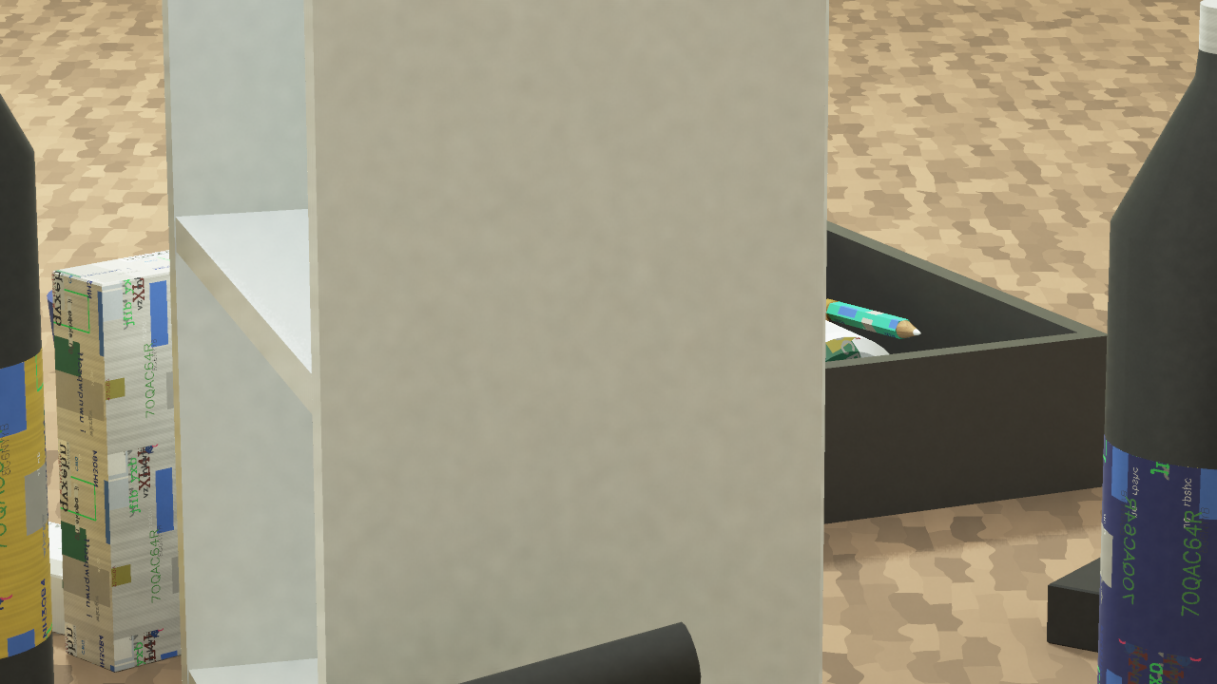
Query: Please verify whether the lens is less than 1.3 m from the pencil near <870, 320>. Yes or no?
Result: no
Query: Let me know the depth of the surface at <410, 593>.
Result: approximately 1.35 m
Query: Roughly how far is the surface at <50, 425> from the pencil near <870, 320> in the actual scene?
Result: approximately 0.42 m
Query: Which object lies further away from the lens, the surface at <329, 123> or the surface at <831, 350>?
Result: the surface at <831, 350>
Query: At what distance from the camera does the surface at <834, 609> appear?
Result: approximately 1.75 m
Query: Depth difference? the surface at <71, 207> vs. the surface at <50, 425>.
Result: approximately 0.53 m
